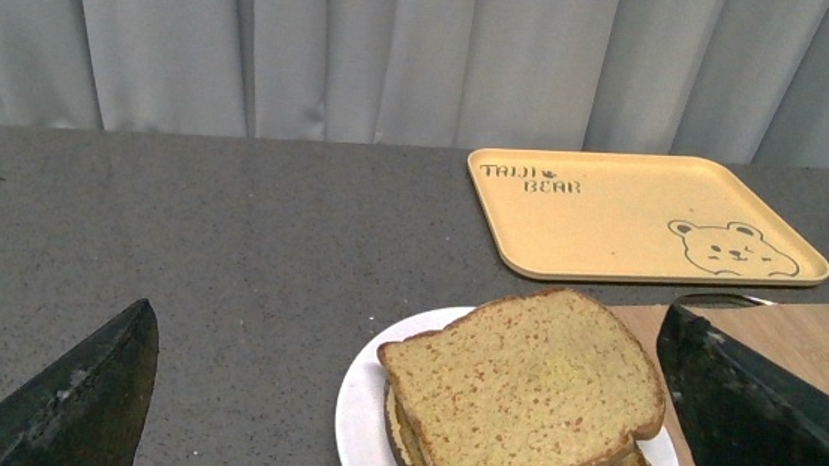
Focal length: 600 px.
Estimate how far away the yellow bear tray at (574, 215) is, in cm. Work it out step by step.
Real size ≈ 31.5 cm
Opposite edges: (485, 213), (785, 224)
Size in the image = √((785 - 485)² + (224 - 213)²) = 300 px
Distance = focal length · real size / size in the image = 600 · 31.5 / 300 = 63.0 cm
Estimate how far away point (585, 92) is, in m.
0.685
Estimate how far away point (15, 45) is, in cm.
66.8
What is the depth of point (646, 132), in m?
0.717
